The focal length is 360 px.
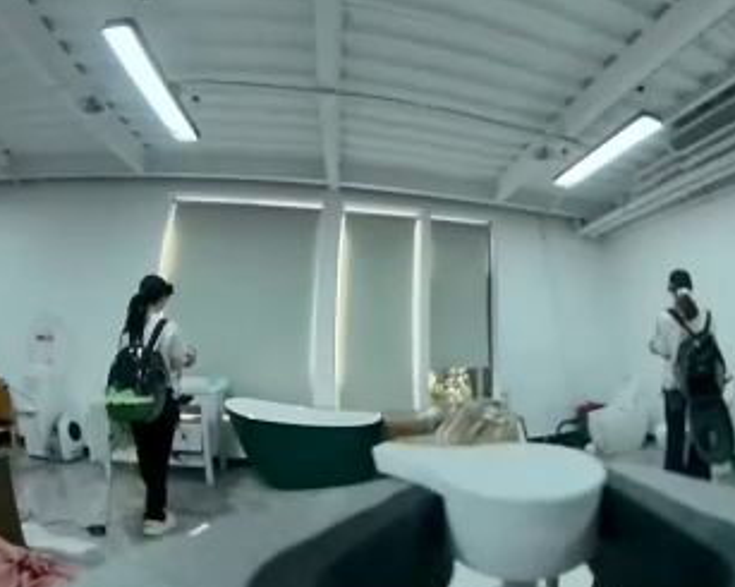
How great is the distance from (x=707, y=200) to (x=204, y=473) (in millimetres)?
5070

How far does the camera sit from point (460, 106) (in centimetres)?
241.2

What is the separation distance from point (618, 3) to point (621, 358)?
3694 millimetres

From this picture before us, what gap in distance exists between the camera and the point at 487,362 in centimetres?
370.5

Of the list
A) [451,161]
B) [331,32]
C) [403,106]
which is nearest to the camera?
[331,32]

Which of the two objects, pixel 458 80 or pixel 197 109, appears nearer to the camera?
pixel 458 80

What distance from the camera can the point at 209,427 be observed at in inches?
116.09

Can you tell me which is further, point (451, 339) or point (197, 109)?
point (451, 339)

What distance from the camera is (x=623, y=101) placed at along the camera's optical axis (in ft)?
6.178

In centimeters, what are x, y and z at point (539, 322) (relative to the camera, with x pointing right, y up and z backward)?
(186.5, -32.9, -365.3)

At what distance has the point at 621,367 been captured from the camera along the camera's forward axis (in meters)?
3.445

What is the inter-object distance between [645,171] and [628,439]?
2714 mm

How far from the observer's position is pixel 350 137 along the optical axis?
9.976 feet

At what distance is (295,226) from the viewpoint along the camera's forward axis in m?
3.722

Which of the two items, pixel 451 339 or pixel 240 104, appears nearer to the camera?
pixel 240 104

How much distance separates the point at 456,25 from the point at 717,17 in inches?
51.84

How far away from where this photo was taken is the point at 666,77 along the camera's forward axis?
1.528 meters

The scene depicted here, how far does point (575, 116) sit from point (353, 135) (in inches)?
70.51

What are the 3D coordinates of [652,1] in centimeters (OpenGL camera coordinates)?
(126.2, 152.3, -111.2)

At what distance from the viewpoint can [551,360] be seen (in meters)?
3.589

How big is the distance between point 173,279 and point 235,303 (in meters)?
0.656

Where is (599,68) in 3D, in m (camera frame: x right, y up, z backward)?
(1.315, 1.441, -1.688)

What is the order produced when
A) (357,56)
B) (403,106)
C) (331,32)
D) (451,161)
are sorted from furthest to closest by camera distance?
(451,161)
(403,106)
(357,56)
(331,32)
